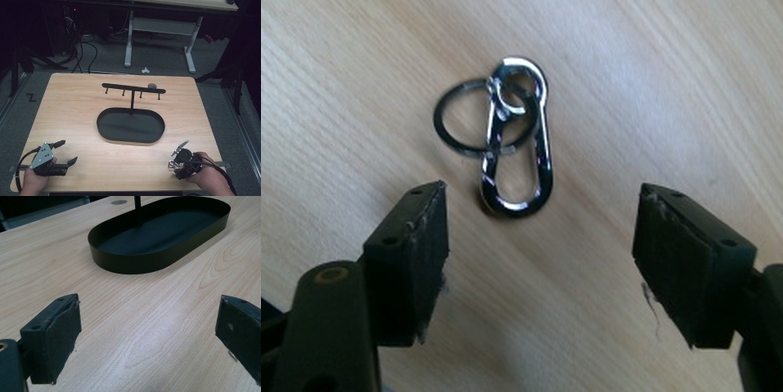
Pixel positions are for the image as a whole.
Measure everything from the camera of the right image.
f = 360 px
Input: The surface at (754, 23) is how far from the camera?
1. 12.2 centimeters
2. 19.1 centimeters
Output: 1. 12.2 centimeters
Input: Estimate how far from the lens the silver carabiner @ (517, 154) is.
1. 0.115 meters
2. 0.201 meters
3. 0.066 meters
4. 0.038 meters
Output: 1. 0.115 meters
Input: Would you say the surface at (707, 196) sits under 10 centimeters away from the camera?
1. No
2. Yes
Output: 1. No
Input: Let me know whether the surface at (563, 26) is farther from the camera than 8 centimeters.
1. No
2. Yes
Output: 2. Yes
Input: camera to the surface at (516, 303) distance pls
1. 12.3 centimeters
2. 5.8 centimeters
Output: 1. 12.3 centimeters
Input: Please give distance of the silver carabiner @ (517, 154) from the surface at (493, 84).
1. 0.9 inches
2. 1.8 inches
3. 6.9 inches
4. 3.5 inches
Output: 1. 0.9 inches
